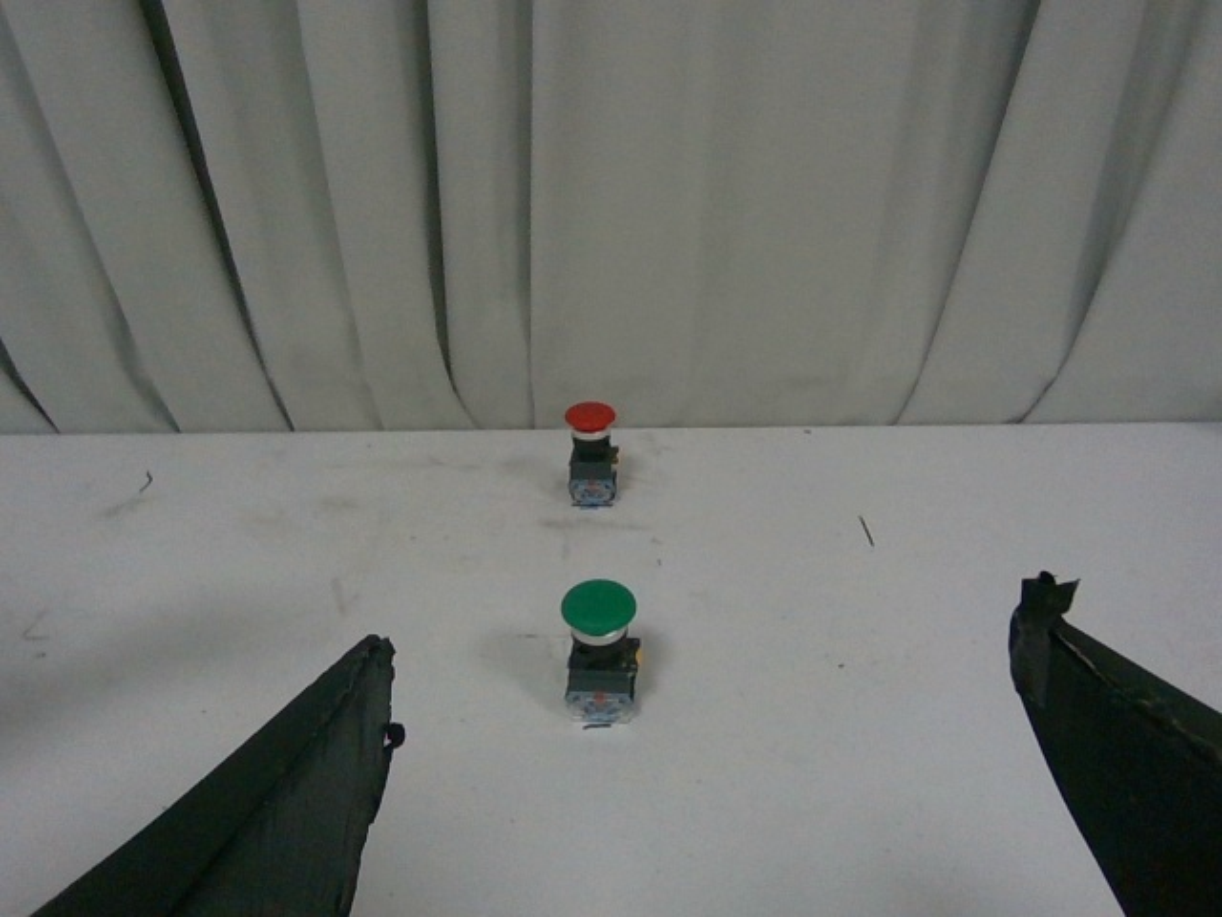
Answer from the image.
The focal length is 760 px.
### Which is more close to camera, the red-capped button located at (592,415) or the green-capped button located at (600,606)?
The green-capped button

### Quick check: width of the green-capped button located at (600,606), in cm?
3.7 cm

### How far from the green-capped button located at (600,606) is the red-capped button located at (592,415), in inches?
8.6 in

